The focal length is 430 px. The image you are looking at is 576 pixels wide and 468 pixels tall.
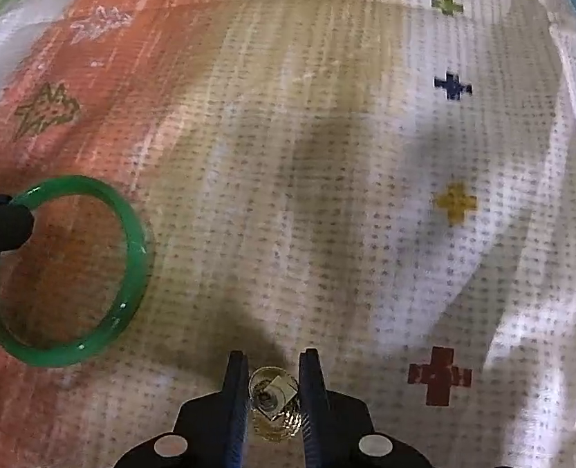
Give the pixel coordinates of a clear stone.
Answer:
(274, 403)

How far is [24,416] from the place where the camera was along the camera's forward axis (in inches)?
4.83

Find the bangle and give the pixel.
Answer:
[137, 242]

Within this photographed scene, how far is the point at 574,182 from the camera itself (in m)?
0.136

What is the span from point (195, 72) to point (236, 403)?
0.145 m

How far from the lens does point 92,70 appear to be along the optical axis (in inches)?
7.54

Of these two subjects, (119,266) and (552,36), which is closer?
(119,266)

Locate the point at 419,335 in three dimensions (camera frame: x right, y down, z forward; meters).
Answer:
(0.040, 0.030, 0.123)

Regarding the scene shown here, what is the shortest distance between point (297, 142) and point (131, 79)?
9.2 cm

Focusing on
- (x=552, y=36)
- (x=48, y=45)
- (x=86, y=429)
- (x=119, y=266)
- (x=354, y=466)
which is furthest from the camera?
(x=48, y=45)

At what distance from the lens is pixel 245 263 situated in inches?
5.50

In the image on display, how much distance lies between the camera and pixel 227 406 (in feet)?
0.295

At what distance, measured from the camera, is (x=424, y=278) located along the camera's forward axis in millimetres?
130

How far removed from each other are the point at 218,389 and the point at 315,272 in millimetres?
48

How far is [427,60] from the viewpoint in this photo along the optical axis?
16.6 centimetres

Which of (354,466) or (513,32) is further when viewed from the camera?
(513,32)

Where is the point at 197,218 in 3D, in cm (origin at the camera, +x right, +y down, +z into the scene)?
(-3.2, -0.6, 14.9)

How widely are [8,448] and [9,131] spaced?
0.152m

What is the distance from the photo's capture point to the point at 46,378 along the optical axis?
0.422 ft
